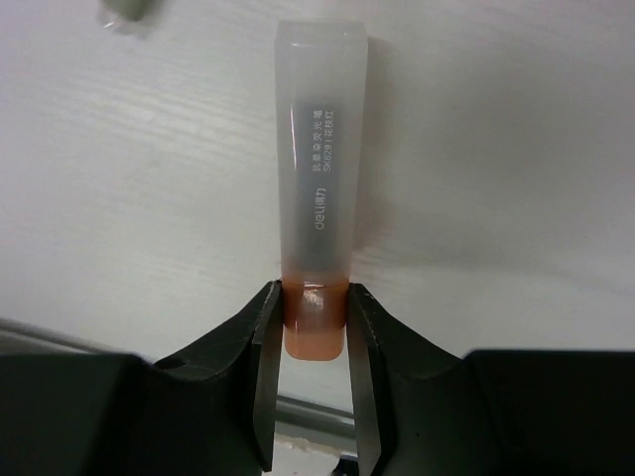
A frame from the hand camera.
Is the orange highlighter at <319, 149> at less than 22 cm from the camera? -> yes
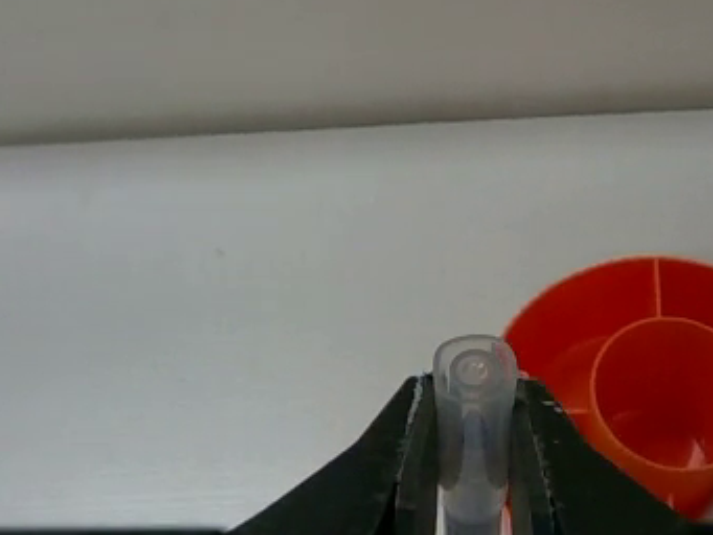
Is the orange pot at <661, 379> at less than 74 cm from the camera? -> yes
